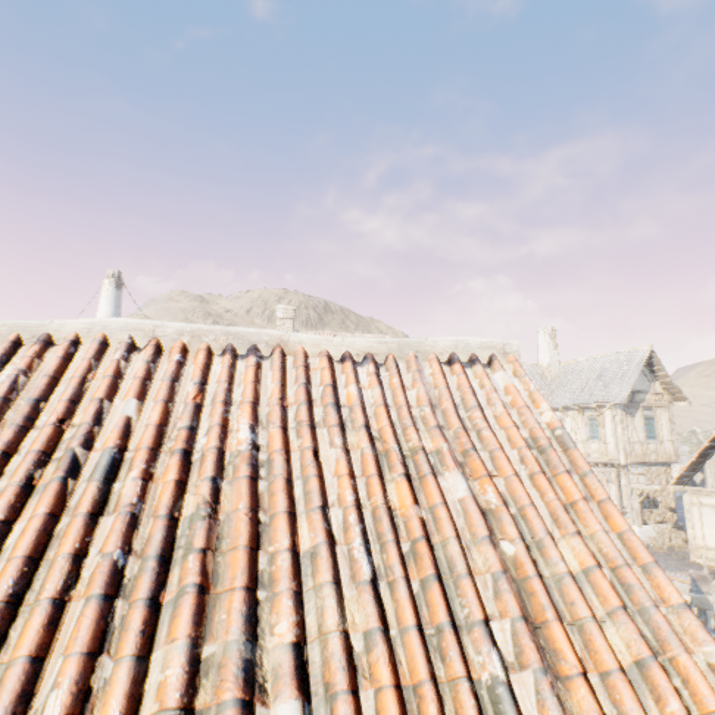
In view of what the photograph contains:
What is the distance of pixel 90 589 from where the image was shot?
82.9 inches

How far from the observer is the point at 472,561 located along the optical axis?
98.4 inches

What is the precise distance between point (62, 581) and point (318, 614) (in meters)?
1.12

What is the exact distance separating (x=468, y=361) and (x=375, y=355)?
2.69ft

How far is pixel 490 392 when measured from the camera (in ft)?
12.1

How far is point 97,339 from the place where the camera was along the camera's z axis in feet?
11.5

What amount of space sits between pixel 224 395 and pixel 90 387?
0.88 m

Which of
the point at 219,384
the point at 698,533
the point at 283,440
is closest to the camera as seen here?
the point at 283,440

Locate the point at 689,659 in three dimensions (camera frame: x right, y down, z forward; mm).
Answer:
(1510, 1376, 2168)

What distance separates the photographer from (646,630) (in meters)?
2.31

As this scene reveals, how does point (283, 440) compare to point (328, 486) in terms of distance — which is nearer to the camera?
point (328, 486)

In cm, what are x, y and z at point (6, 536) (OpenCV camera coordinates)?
(-166, 85, 229)

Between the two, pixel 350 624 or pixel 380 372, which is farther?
pixel 380 372

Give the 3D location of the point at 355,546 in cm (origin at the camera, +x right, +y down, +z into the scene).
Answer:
(-1, 96, 243)

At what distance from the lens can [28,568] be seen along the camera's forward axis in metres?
2.15

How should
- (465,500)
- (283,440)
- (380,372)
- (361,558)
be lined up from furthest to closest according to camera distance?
1. (380,372)
2. (283,440)
3. (465,500)
4. (361,558)

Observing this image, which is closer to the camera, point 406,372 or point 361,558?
point 361,558

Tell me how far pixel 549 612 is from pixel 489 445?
112 cm

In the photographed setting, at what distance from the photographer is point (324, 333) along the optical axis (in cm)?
3523

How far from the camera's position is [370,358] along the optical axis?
387cm

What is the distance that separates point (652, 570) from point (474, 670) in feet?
3.94

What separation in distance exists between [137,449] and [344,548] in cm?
133

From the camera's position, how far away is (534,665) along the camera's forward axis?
2.07m
